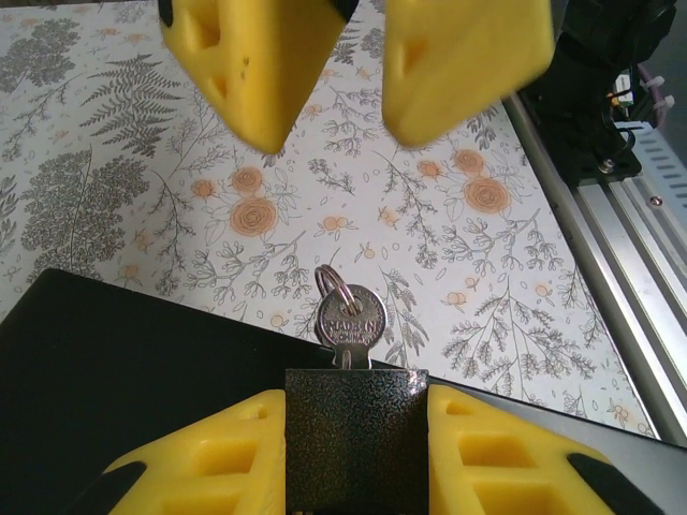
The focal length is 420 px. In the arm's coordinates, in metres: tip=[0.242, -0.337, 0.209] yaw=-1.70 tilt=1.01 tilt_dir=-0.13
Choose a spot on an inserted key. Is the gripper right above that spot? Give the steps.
Inserted key: pixel (350, 319)
Going straight down, the gripper lands at: (355, 411)
Error right in the image ≈ 0.000 m
Error up in the image ≈ 0.019 m
Image right, in the arm's axes = (cos(yaw), sin(yaw)) = (cos(-1.70), sin(-1.70)) = (-0.129, -0.992)
Image up, in the arm's axes = (-sin(yaw), cos(yaw)) = (0.992, -0.129)
Move = error right × image right + error up × image up = 0.000 × (-0.129, -0.992) + 0.019 × (0.992, -0.129) = (0.019, -0.002) m
Target = tip + move = (0.242, -0.337) + (0.019, -0.002) = (0.261, -0.339) m
Length of the move = √(0.019² + (-0.002)²) = 0.019 m
Lined up (within 0.02 m)? 0.019 < 0.02, so yes
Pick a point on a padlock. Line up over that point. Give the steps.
Padlock: pixel (354, 440)
Going straight down, the gripper lands at: (355, 411)
Error right in the image ≈ 0.000 m
Error up in the image ≈ -0.008 m
Image right, in the arm's axes = (cos(yaw), sin(yaw)) = (cos(-1.70), sin(-1.70)) = (-0.129, -0.992)
Image up, in the arm's axes = (-sin(yaw), cos(yaw)) = (0.992, -0.129)
Move = error right × image right + error up × image up = 0.000 × (-0.129, -0.992) + (-0.008) × (0.992, -0.129) = (-0.008, 0.001) m
Target = tip + move = (0.242, -0.337) + (-0.008, 0.001) = (0.234, -0.336) m
Length of the move = √((-0.008)² + 0.001²) = 0.008 m
Already lined up (within 0.02 m)? 0.008 < 0.02, so yes
